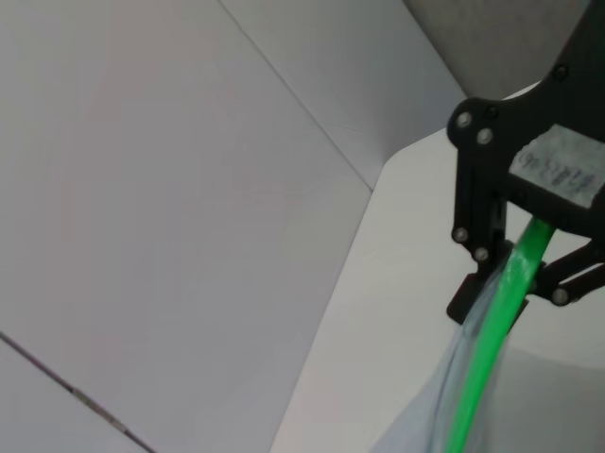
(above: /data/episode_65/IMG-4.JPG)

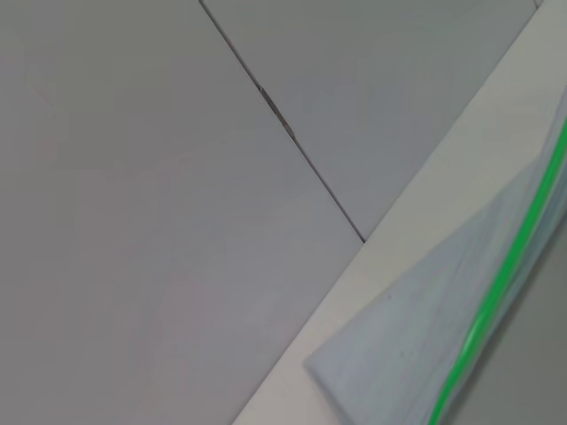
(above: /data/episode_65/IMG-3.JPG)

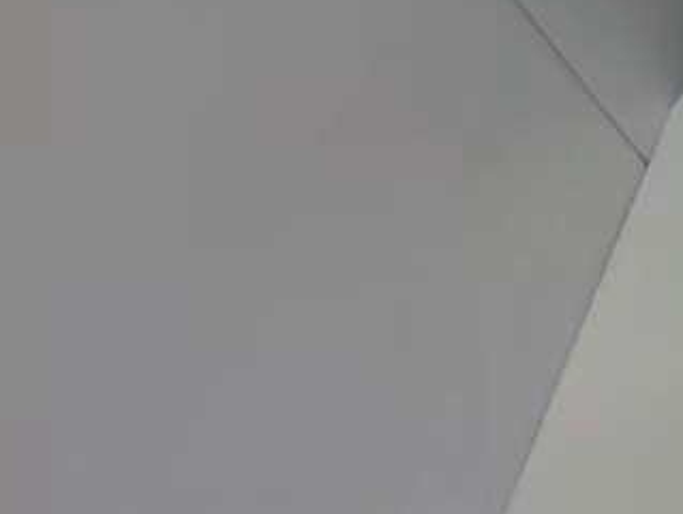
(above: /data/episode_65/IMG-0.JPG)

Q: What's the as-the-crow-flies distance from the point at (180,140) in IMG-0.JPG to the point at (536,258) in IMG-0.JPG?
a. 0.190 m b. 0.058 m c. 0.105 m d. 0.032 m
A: a
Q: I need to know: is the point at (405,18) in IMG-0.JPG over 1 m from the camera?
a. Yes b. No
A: b
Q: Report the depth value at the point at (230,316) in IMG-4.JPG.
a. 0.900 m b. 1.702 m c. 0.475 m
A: c
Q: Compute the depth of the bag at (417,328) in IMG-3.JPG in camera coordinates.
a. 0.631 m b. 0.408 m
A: b
